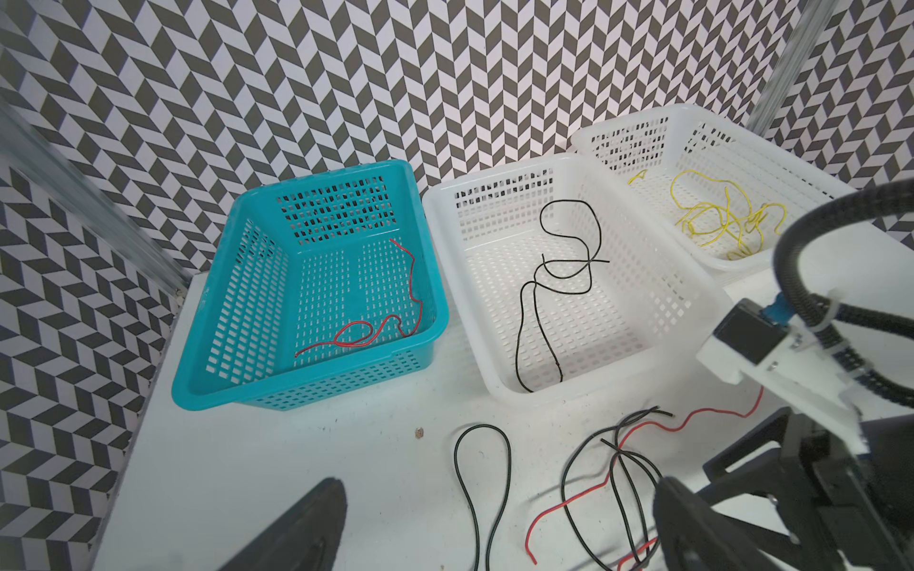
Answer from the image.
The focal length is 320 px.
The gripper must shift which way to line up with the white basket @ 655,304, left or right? right
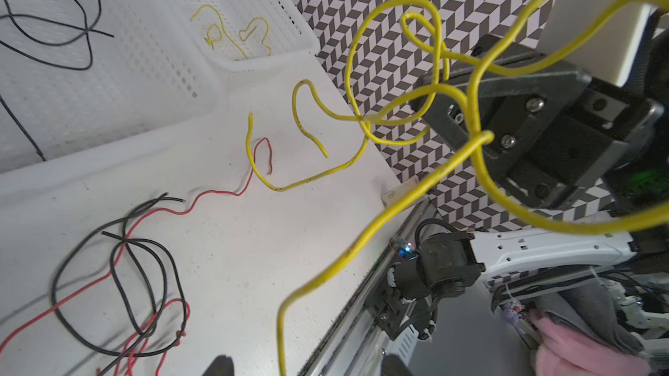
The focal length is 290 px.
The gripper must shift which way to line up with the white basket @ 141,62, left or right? left
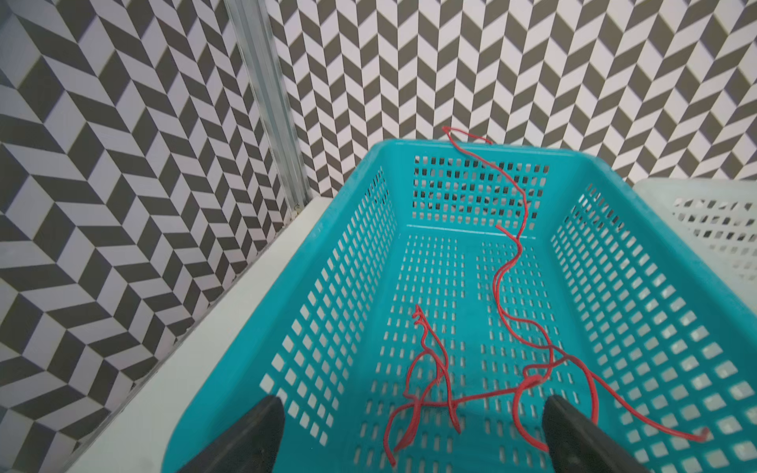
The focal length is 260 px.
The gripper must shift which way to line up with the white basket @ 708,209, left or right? right
